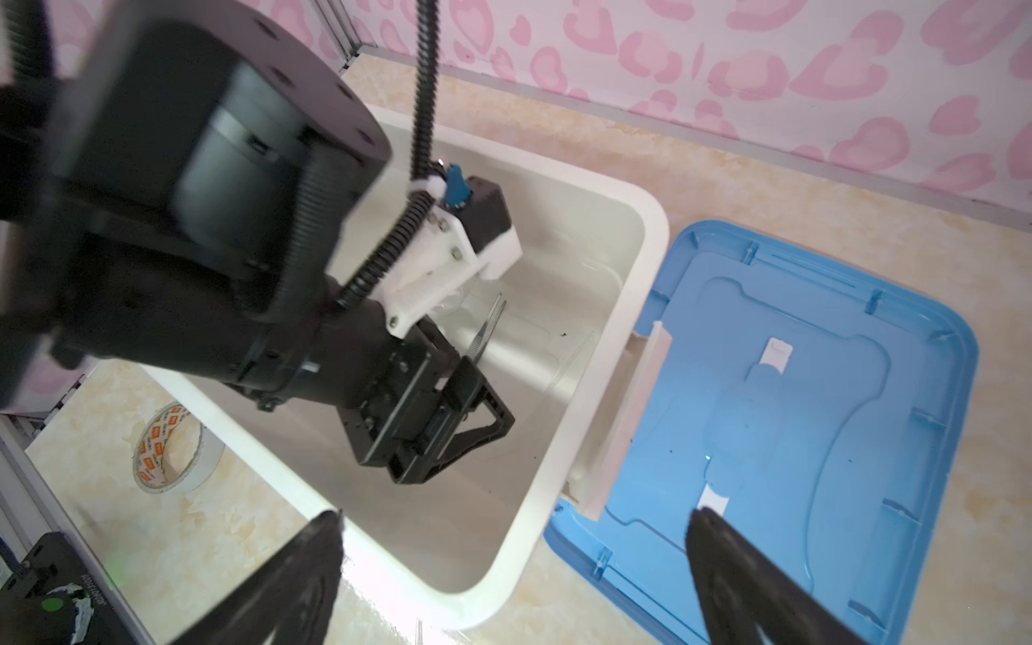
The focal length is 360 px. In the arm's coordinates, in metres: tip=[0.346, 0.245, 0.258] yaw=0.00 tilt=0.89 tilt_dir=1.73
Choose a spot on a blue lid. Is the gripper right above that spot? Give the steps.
Blue lid: at (782, 418)
Where the gripper would land: (543, 512)
Error right in the picture ≈ 0.187 m
Error up in the picture ≈ 0.059 m
Picture right, in the arm's axes = (cos(yaw), sin(yaw)) = (cos(0.00), sin(0.00)) = (1.000, 0.000)
Picture up, in the arm's axes = (-sin(yaw), cos(yaw)) = (0.000, 1.000)
Move = error right · picture right + error up · picture up = 0.187 · (1.000, 0.000) + 0.059 · (0.000, 1.000) = (0.187, 0.059) m
New position = tip + move = (0.346, 0.245) + (0.187, 0.059) = (0.533, 0.304) m
Distance to move = √(0.187² + 0.059²) = 0.196 m
Lined up (within 0.02 m)? 0.196 ≥ 0.02, so no
